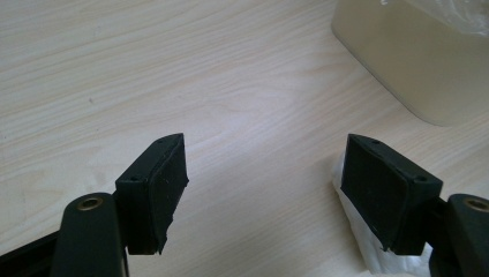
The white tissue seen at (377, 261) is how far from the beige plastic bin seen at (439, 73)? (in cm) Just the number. 12.2
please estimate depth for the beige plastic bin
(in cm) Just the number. 15.8
